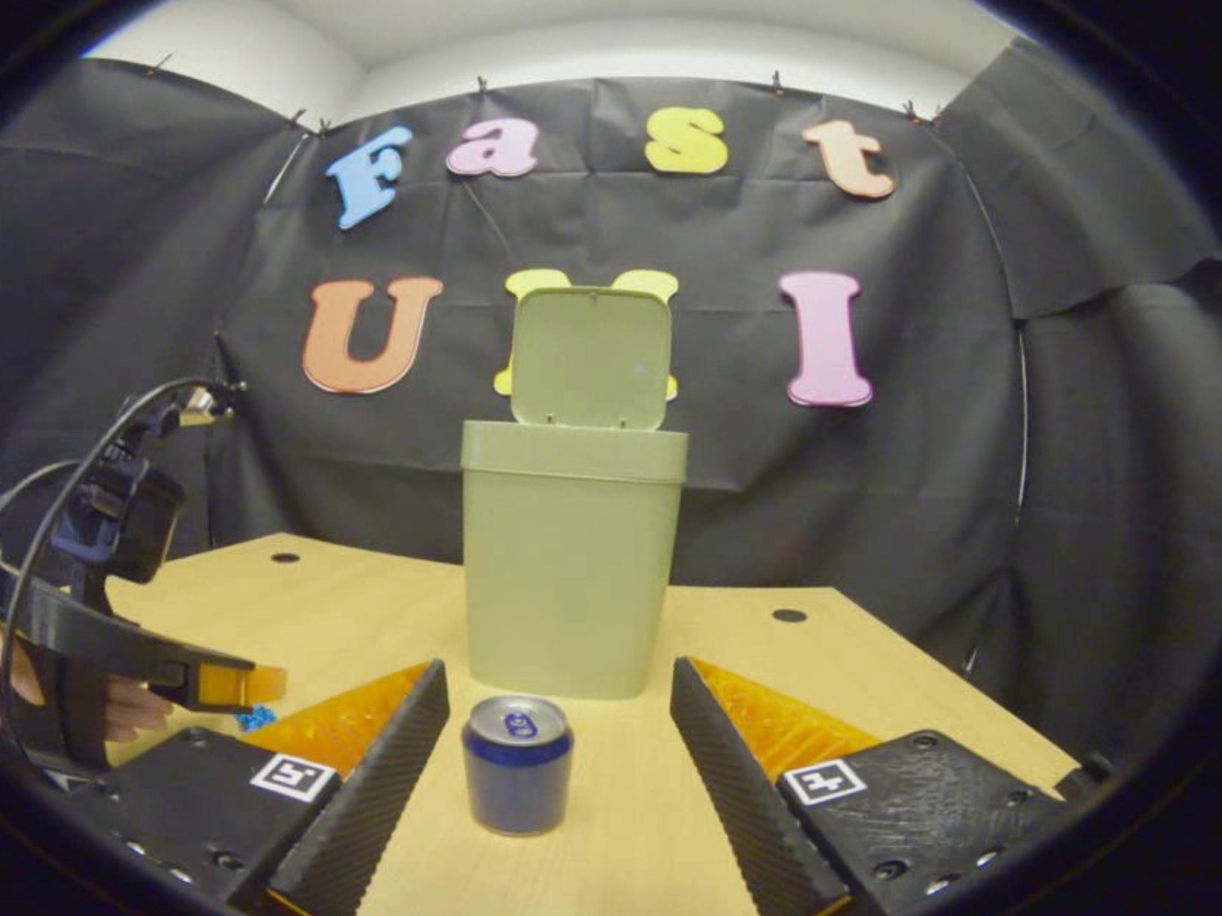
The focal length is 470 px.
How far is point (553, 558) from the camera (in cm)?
39.1
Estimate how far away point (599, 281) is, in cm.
88.0
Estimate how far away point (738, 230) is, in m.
0.81
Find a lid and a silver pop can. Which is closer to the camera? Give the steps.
Lid: pixel (586, 329), depth ≈ 54.5 cm
Silver pop can: pixel (514, 736), depth ≈ 19.3 cm
Depths: 19.3 < 54.5
Closer: silver pop can
